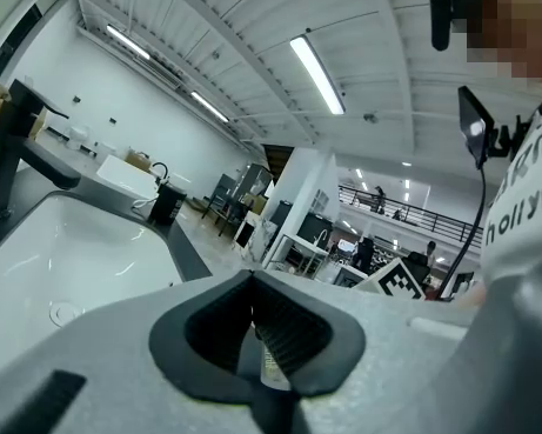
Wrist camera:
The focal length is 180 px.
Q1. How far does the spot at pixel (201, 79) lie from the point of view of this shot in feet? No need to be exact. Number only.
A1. 10

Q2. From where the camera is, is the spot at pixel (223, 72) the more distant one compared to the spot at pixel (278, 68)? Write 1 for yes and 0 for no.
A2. 1

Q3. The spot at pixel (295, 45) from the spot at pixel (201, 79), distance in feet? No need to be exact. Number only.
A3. 9

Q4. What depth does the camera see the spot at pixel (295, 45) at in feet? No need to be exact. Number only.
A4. 4

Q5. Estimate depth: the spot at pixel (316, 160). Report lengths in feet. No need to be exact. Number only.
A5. 11

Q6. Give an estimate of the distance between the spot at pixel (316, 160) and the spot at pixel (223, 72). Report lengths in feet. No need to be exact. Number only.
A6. 9

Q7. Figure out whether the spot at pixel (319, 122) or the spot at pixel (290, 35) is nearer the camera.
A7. spot at pixel (290, 35)

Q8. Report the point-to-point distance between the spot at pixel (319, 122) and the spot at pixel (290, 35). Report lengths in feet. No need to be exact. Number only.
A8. 6

